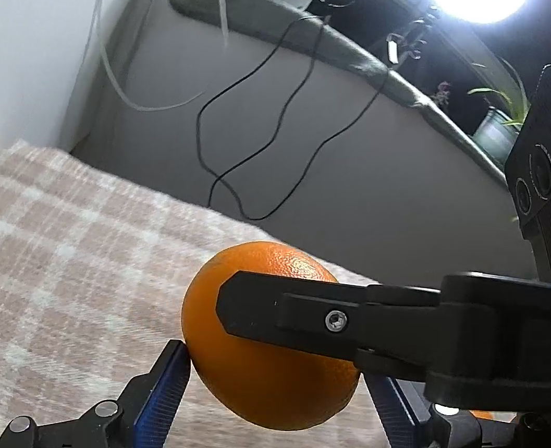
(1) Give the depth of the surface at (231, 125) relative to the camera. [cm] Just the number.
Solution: 47.5
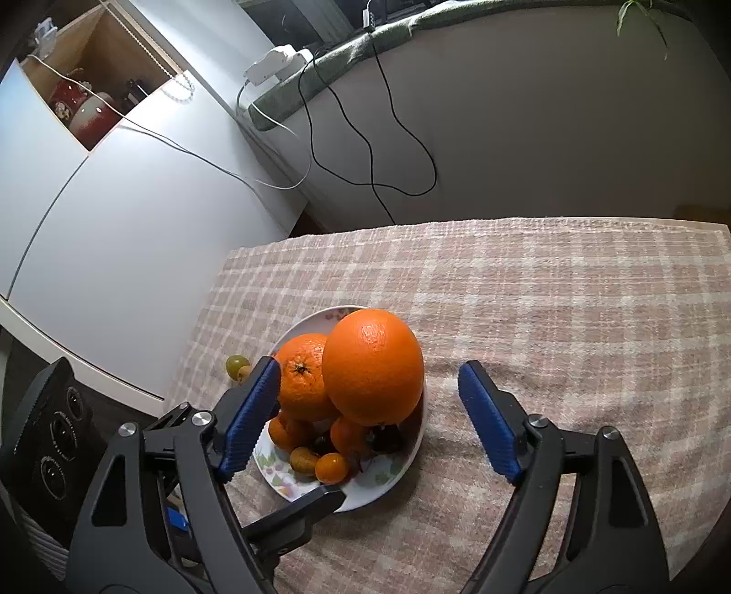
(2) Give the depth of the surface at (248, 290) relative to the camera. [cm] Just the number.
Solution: 42.1
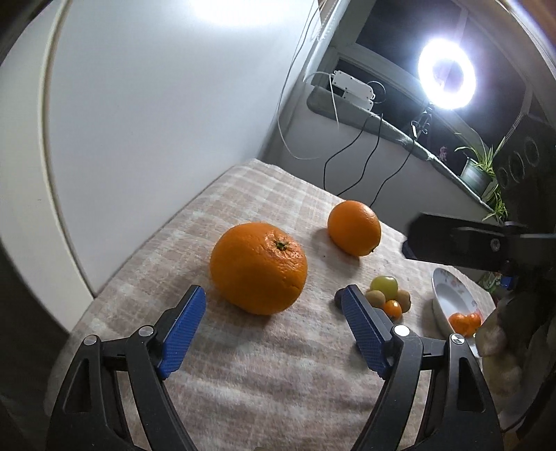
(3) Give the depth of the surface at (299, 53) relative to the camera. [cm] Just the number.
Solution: 36.6
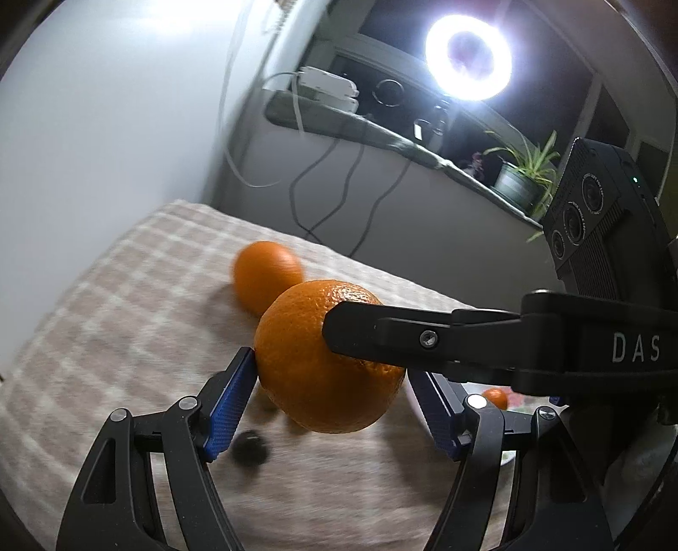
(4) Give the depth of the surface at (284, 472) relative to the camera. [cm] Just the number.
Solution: 13.4
